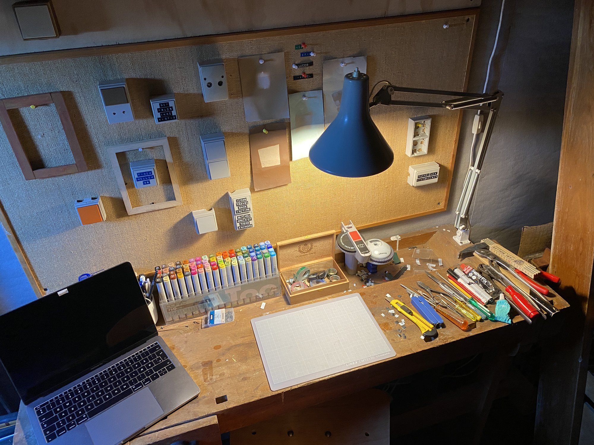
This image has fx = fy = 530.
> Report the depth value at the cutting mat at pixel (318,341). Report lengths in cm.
In this image, the depth of the cutting mat at pixel (318,341) is roughly 133.6cm.
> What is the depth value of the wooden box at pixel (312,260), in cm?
Relative to the camera, the wooden box at pixel (312,260) sits at a depth of 157.9cm.
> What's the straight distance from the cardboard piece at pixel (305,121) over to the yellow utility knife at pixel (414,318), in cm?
distance from the cardboard piece at pixel (305,121) to the yellow utility knife at pixel (414,318) is roughly 58.2cm
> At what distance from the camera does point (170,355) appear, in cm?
Seen from the camera, point (170,355) lies at a depth of 130.4cm.
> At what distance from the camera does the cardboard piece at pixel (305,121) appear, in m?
Looking through the camera, the cardboard piece at pixel (305,121) is about 1.401m away.
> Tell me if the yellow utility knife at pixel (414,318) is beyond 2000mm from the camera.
no
